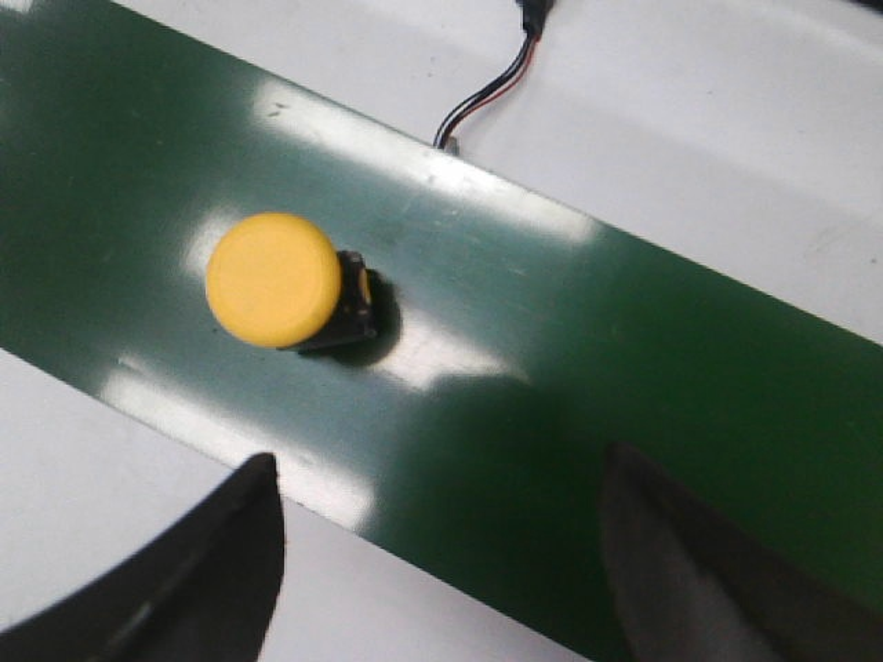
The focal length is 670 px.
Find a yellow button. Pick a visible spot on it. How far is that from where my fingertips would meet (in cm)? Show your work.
Where the fingertips would meet: pixel (450, 500), depth ≈ 11.7 cm
Yellow button: pixel (273, 268), depth ≈ 18.2 cm
Ahead = object depth − fingertip depth = 18.2 − 11.7 = 6.5 cm
Right of the fingertips ≈ -4.7 cm
Down from the fingertips ≈ -4.5 cm
Straight-line distance = √(ahead² + right² + down²) = √(6.5² + (-4.7)² + (-4.5)²) = 9.2 cm
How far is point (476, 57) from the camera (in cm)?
33.6
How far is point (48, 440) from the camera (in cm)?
31.7
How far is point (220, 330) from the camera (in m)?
0.26
